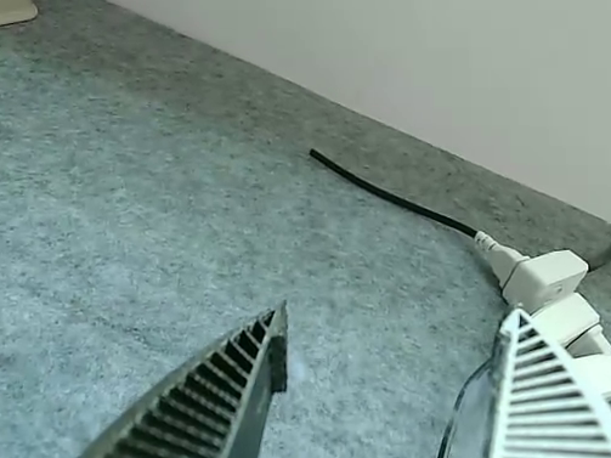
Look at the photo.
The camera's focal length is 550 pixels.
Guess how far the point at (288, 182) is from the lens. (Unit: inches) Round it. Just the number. 14
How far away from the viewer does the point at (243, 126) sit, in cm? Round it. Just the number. 39
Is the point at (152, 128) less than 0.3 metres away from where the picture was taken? No
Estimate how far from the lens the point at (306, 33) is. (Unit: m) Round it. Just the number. 0.45
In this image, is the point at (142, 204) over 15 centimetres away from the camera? Yes
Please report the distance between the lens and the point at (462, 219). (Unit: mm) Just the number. 380
